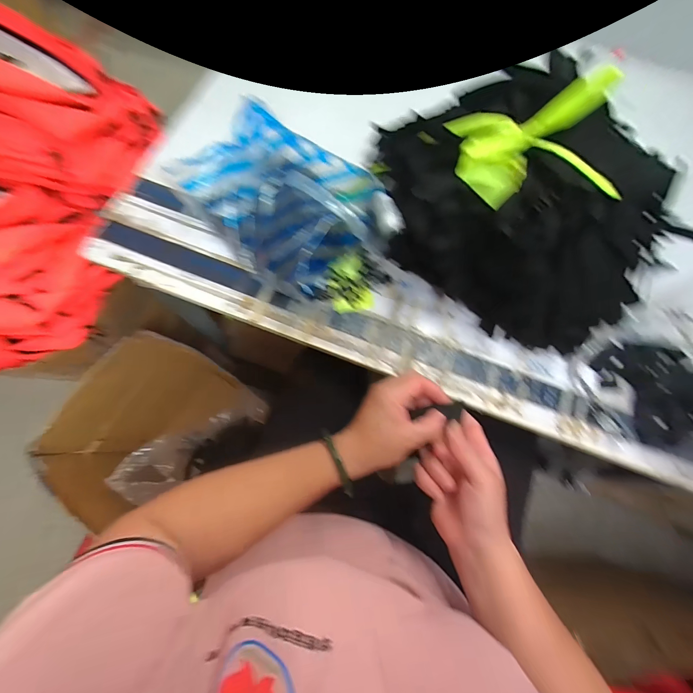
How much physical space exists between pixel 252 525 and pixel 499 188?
1.423ft

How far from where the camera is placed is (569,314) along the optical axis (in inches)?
17.18

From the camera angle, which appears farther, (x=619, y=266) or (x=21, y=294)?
(x=21, y=294)

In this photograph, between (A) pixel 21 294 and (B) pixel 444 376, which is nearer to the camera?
(B) pixel 444 376

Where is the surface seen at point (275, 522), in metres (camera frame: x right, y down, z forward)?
(-0.066, 0.164, 0.299)

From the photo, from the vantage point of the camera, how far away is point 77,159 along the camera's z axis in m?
0.623

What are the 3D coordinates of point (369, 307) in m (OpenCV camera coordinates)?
(0.035, -0.060, 0.498)

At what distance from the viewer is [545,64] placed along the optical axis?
462 mm

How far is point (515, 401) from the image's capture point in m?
0.467

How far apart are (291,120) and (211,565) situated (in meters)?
0.878

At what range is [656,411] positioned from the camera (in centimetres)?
46.6

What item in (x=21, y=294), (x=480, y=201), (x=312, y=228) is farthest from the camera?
(x=21, y=294)

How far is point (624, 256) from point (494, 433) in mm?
384

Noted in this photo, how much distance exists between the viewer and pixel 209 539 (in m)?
0.272

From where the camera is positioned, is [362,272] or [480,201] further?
[362,272]

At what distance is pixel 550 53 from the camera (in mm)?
465

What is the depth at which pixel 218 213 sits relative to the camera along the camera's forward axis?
482 millimetres

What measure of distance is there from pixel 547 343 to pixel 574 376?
7.1cm

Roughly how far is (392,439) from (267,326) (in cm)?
26.8

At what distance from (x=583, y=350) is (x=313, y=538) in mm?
440

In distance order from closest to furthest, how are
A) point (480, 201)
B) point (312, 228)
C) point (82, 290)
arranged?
1. point (480, 201)
2. point (312, 228)
3. point (82, 290)

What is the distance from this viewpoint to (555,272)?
1.325 feet

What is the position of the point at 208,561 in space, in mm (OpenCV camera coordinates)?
(-115, 180, 269)
